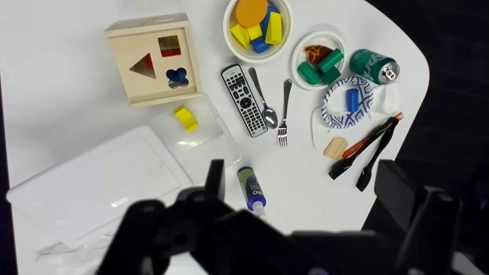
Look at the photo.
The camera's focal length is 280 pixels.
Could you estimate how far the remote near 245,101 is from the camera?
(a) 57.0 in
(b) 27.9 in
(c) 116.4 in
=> b
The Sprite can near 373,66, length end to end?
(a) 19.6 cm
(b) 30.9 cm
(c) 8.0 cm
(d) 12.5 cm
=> d
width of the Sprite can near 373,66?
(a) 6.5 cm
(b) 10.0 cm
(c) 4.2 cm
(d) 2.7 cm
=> a
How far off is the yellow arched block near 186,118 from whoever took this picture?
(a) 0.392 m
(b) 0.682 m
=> b
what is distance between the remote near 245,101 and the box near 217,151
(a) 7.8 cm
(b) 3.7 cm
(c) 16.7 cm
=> c
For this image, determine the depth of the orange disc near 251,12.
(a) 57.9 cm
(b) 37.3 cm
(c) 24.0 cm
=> a
